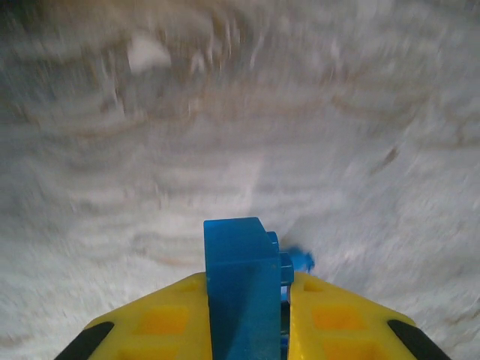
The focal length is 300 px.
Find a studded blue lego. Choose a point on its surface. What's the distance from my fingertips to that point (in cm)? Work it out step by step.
Where the fingertips would meet: pixel (247, 291), depth ≈ 9.3 cm
Studded blue lego: pixel (245, 277), depth ≈ 7.6 cm
Ahead = object depth - fingertip depth = 7.6 - 9.3 = -1.7 cm
Right of the fingertips ≈ -0.1 cm
Down from the fingertips ≈ -1.0 cm
Total distance = sqrt(ahead^2 + right^2 + down^2) = sqrt((-1.7)^2 + (-0.1)^2 + (-1.0)^2) = 2.0 cm
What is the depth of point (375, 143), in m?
0.175
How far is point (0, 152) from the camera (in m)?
0.148
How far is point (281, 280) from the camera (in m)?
0.081
